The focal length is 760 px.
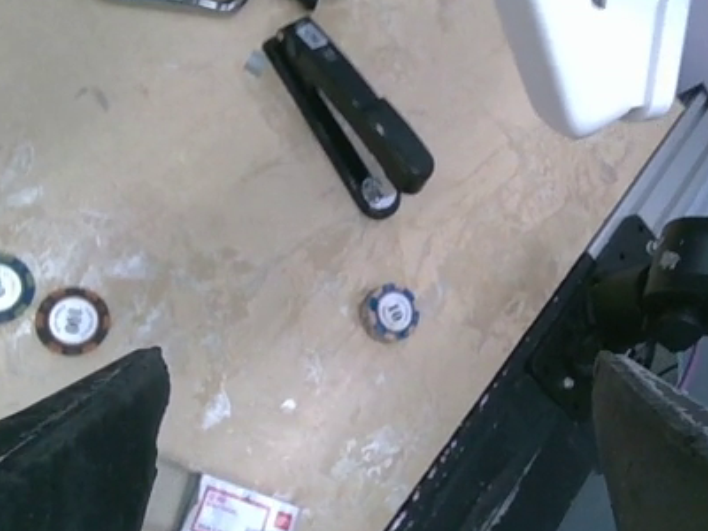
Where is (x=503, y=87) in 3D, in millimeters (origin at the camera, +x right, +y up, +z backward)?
(132, 155, -652)

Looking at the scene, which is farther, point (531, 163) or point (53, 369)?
point (531, 163)

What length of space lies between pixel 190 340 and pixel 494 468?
9.62 inches

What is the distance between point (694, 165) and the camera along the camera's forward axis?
2.452 ft

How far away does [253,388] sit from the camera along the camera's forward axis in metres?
0.498

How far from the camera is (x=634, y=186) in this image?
70.5cm

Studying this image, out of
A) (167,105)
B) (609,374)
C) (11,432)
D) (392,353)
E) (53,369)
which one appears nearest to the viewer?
(11,432)

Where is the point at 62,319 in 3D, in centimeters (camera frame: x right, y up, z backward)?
(-16.5, -3.0, -45.1)

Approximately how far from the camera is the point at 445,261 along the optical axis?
58.6 centimetres

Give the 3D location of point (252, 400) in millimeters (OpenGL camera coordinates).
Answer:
(-63, -86, -495)

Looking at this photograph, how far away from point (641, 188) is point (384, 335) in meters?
0.330

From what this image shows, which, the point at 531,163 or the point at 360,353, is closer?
the point at 360,353

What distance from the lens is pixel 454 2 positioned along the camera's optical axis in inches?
25.37

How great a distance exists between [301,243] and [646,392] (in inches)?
16.84

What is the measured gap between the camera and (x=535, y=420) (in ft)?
1.935

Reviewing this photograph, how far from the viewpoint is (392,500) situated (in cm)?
52.7

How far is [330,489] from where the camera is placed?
50.7 cm

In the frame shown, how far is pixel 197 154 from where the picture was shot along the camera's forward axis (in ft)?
1.672

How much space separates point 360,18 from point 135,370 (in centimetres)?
50.8

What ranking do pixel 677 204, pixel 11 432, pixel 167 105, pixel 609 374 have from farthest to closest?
pixel 677 204 > pixel 167 105 > pixel 609 374 > pixel 11 432

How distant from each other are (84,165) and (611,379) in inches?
16.22

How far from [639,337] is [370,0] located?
1.127 feet
